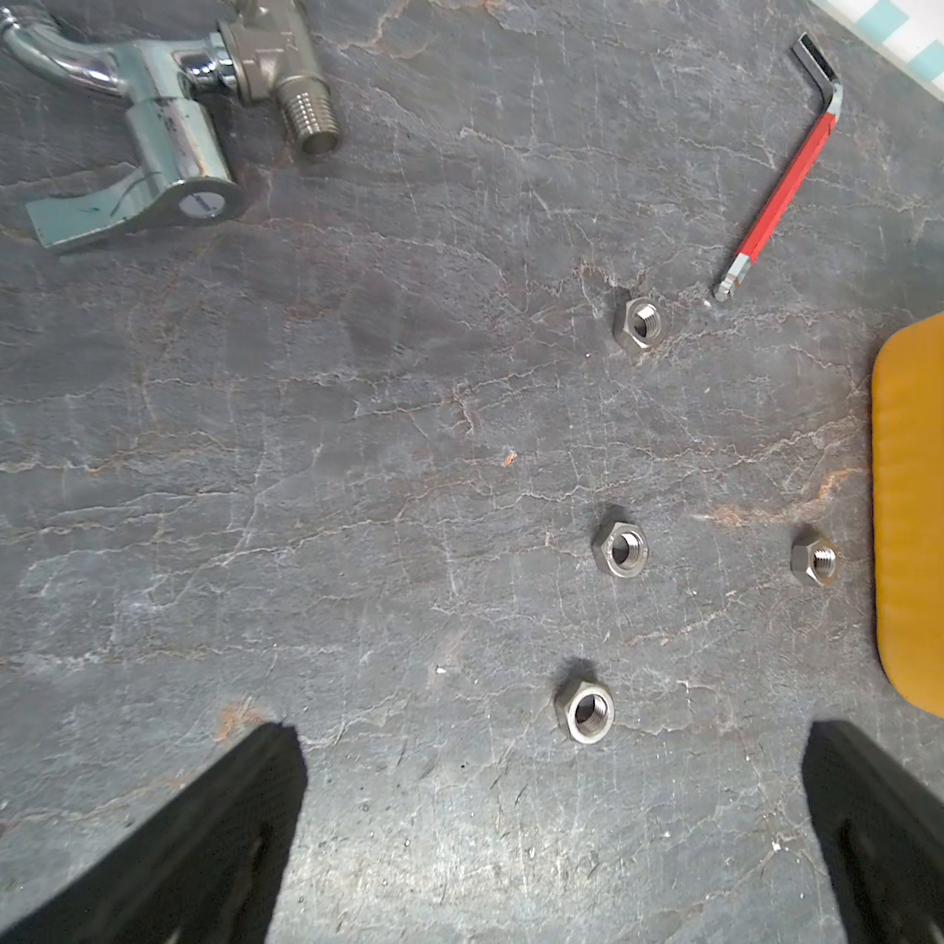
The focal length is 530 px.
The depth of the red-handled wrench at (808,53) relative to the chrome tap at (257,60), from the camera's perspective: farther.
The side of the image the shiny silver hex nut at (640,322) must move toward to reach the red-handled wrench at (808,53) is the right.
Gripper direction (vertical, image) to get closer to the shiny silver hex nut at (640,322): up.
